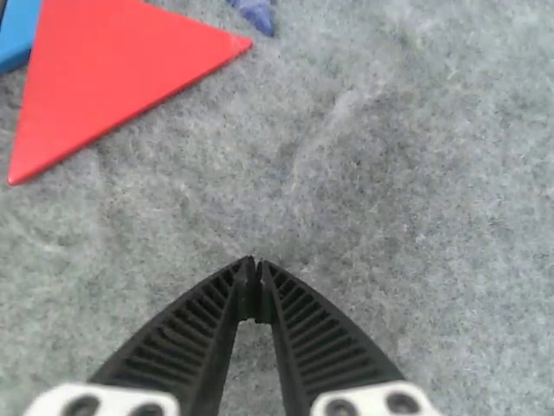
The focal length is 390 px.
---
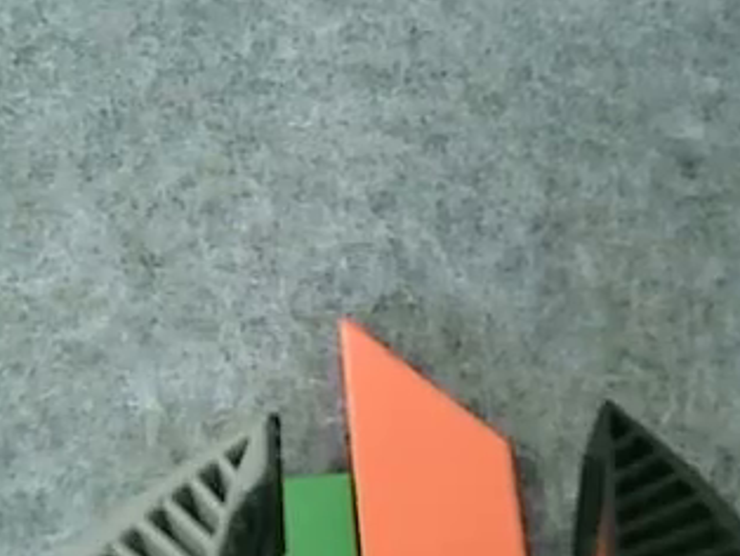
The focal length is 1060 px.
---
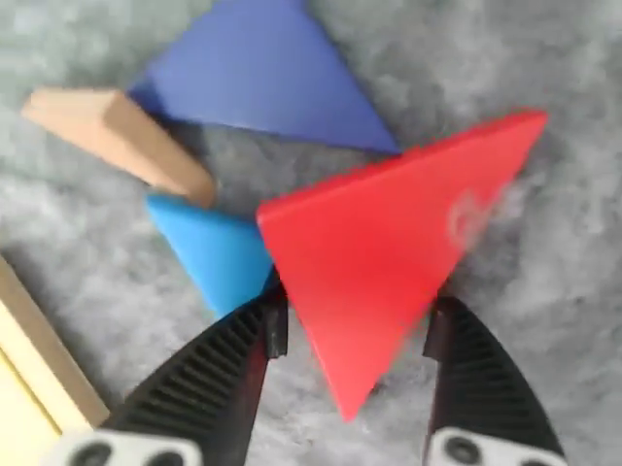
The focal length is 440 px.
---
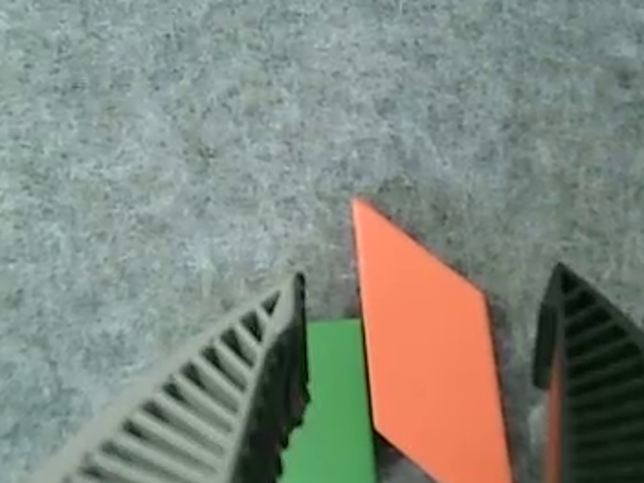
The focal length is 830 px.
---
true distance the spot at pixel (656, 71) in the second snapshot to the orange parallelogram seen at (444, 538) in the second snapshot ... 0.10 m
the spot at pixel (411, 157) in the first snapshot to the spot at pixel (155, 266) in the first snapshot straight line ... 0.11 m
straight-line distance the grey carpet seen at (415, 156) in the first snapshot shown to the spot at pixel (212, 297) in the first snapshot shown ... 0.10 m
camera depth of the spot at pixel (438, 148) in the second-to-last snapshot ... 0.10 m
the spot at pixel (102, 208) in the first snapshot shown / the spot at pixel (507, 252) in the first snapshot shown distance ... 0.16 m
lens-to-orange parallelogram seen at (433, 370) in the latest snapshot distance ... 0.16 m
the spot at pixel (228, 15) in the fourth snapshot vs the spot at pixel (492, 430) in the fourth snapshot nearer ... the spot at pixel (492, 430) in the fourth snapshot
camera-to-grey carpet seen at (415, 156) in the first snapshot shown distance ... 0.16 m
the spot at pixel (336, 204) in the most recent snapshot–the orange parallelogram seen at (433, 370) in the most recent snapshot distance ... 0.04 m
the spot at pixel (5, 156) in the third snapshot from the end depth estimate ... 0.19 m
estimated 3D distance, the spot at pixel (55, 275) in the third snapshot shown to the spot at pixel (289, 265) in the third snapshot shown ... 0.07 m
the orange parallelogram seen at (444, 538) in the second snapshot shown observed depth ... 0.16 m
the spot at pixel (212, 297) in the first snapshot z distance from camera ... 0.11 m
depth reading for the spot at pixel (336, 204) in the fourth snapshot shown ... 0.18 m
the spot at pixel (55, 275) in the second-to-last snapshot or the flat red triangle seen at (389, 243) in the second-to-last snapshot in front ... the flat red triangle seen at (389, 243) in the second-to-last snapshot
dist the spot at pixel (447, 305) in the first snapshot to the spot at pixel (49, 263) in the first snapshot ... 0.15 m
